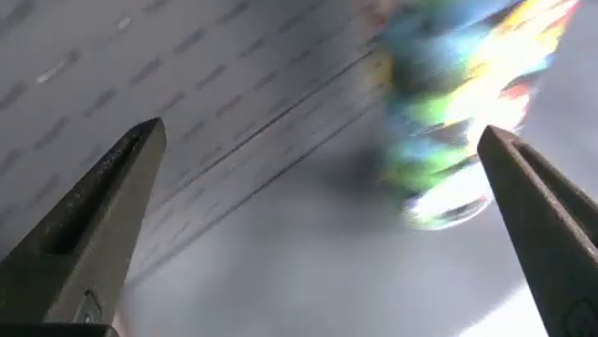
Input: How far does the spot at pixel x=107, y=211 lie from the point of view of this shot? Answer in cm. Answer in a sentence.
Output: The spot at pixel x=107, y=211 appears at a camera distance of 8.7 cm.
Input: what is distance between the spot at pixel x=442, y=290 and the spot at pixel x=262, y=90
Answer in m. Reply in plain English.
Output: Straight-line distance, the spot at pixel x=442, y=290 to the spot at pixel x=262, y=90: 0.157 m.
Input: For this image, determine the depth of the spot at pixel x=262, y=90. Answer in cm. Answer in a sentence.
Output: The spot at pixel x=262, y=90 lies at roughly 23.1 cm from the camera.
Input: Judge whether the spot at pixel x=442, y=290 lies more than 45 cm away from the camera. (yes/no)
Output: No
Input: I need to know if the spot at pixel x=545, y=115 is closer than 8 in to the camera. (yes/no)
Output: No
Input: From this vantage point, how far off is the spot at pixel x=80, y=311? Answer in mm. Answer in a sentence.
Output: In this image, the depth of the spot at pixel x=80, y=311 is roughly 77 mm.
